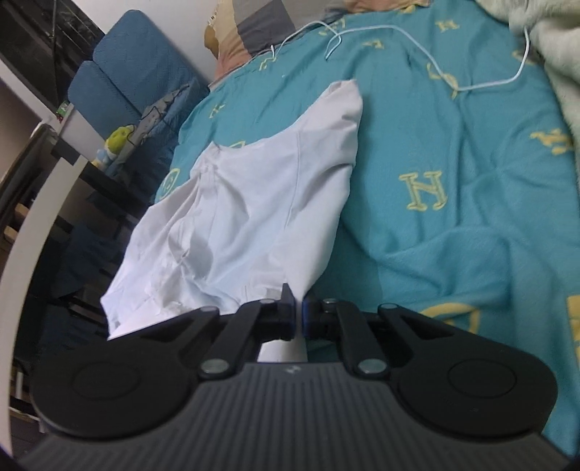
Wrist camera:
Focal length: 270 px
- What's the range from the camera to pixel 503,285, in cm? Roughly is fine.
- 14 centimetres
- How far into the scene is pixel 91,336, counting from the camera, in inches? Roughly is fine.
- 40 inches
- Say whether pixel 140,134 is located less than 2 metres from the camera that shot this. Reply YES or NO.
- YES
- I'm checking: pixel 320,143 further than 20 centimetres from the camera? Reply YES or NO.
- YES
